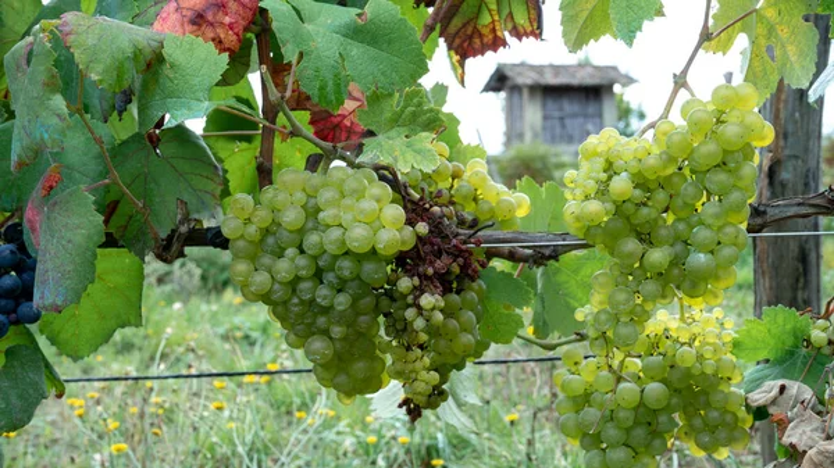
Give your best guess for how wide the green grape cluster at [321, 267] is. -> 0.110 m
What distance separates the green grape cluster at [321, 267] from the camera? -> 0.804 m
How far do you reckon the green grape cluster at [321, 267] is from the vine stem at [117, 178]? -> 0.139 m
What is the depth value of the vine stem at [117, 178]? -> 0.822 m
